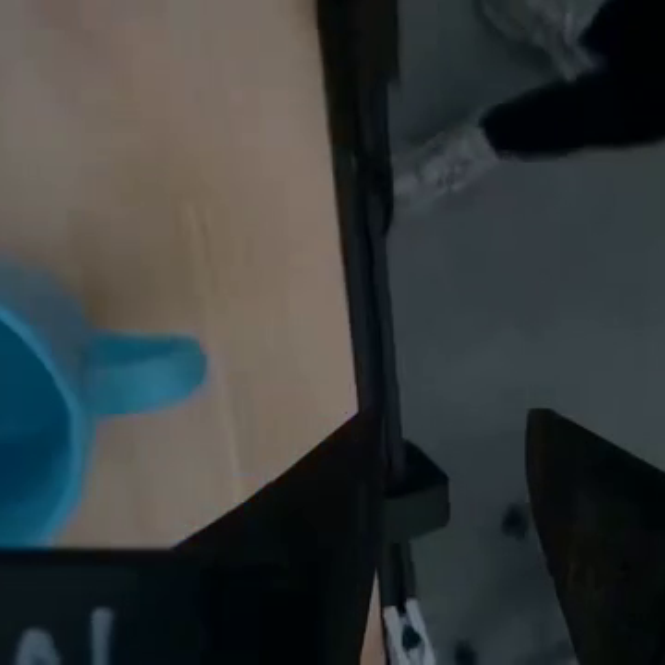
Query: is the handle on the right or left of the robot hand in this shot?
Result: left
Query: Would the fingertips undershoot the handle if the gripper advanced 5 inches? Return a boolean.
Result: false
